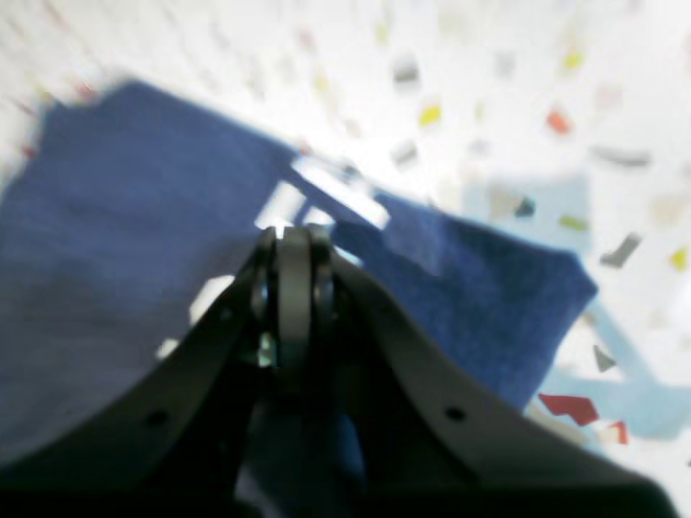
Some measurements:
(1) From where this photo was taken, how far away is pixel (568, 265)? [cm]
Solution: 15.0 cm
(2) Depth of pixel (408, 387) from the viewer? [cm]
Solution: 6.3 cm
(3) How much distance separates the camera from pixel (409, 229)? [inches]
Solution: 6.4 in
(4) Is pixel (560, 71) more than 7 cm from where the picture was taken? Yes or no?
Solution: yes
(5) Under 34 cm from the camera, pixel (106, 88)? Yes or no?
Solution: yes
